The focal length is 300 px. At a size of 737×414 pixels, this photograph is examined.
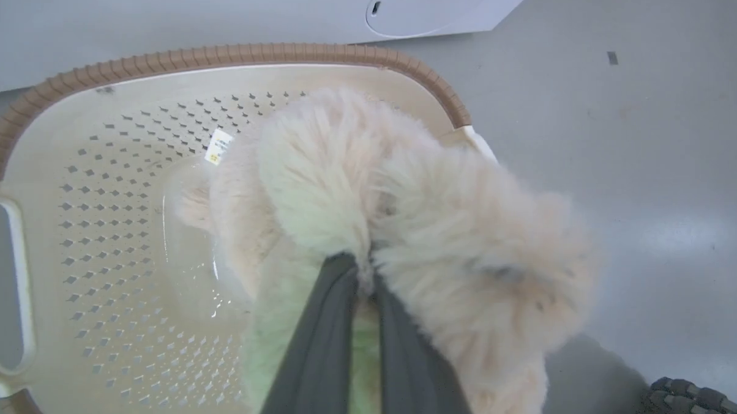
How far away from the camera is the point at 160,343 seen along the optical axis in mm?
251

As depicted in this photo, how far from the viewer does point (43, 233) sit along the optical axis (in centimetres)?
18.9

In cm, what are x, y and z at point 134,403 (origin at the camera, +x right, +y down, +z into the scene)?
(-15.6, 13.1, 19.8)

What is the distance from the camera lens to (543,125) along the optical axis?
39.5cm

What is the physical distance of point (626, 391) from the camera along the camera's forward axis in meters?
0.400

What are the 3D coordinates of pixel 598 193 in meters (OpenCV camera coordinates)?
(0.320, -0.018, 0.407)

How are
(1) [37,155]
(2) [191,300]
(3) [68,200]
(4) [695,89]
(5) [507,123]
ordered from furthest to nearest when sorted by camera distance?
(4) [695,89] > (5) [507,123] > (2) [191,300] > (3) [68,200] > (1) [37,155]

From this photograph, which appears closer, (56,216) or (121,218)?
(56,216)

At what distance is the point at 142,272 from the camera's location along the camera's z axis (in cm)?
27.1

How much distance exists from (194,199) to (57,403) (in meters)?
0.189

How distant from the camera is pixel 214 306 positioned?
312 millimetres

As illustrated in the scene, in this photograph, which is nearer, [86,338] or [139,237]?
[86,338]

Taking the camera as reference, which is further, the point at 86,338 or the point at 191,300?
the point at 191,300

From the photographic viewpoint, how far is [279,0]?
0.234 metres

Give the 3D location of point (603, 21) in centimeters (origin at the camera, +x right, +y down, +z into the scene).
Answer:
(35.1, -27.8, 41.8)

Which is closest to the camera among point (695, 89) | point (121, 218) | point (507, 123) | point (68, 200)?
point (68, 200)

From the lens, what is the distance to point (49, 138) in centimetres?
18.4

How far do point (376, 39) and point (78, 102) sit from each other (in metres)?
0.262

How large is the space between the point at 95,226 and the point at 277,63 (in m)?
0.190

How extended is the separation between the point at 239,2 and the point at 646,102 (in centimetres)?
56.3

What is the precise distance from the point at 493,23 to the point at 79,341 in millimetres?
458

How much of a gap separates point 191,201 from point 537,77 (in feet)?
1.496

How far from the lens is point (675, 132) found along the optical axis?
17.12 inches
